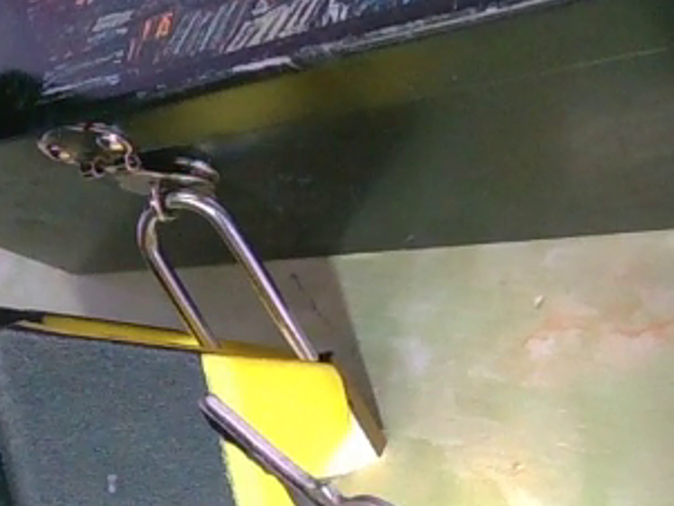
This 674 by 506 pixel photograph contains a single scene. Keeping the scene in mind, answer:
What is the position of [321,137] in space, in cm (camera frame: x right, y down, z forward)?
(-0.3, -2.0, 15.5)

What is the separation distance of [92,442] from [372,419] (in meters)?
0.078

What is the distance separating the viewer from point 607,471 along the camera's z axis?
0.167 metres

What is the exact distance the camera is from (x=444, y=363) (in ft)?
0.650

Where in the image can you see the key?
[323,495]

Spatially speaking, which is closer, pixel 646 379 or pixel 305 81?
pixel 305 81

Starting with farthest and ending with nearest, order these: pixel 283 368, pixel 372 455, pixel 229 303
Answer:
pixel 229 303
pixel 372 455
pixel 283 368

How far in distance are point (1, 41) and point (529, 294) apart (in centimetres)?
12.6

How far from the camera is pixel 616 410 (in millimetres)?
170

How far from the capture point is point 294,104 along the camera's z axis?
14.2 cm

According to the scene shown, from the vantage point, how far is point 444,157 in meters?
0.156

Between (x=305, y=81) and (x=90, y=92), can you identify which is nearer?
(x=305, y=81)

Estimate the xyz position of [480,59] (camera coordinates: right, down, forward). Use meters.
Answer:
(0.020, -0.027, 0.120)

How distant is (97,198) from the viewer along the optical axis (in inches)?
8.16

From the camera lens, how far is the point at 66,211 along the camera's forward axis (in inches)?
8.73

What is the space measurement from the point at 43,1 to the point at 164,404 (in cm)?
9.2

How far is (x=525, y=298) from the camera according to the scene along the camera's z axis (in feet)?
0.625

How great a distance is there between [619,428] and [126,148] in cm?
11.0
